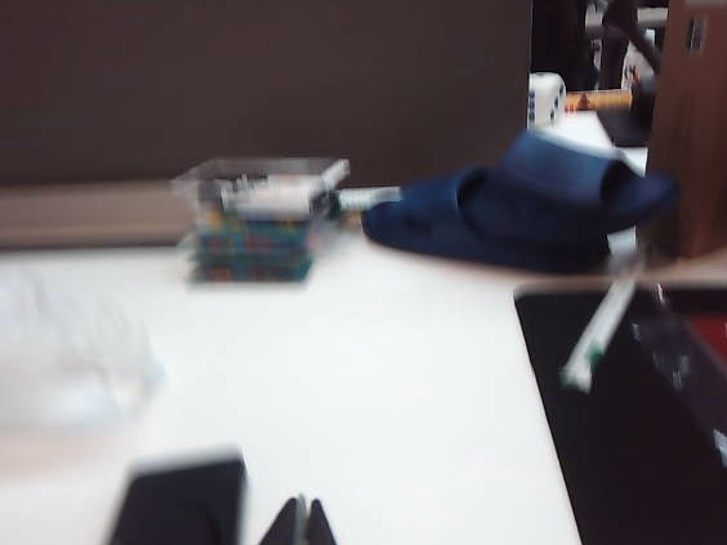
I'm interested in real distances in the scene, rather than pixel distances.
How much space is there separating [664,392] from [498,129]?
0.421m

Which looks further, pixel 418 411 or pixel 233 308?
pixel 233 308

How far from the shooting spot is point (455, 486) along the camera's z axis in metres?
0.333

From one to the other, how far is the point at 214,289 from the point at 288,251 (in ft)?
0.278

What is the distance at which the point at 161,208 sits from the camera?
2.534ft

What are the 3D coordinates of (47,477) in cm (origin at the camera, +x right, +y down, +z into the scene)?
(-19.9, 12.9, 36.8)

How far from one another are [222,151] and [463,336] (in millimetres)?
450

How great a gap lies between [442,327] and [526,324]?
67mm

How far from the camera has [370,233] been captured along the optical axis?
66.8cm

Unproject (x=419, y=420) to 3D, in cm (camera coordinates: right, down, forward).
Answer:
(3.7, 9.8, 38.7)

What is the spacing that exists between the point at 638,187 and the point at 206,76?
509mm

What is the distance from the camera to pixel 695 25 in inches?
19.82

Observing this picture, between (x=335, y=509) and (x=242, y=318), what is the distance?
0.807ft

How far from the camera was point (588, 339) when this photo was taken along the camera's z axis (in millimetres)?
440

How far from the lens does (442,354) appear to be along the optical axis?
45.2cm

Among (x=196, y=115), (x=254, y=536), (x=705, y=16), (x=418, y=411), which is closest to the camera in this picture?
(x=254, y=536)

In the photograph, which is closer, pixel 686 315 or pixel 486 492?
pixel 486 492

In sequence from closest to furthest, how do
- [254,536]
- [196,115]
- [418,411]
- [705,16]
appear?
1. [254,536]
2. [418,411]
3. [705,16]
4. [196,115]

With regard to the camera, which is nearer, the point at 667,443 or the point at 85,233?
the point at 667,443

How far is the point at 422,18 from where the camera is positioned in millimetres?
672

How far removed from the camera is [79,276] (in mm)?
654

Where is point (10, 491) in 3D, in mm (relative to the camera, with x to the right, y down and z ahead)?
(-218, 135, 359)

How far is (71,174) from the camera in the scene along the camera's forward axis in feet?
2.657
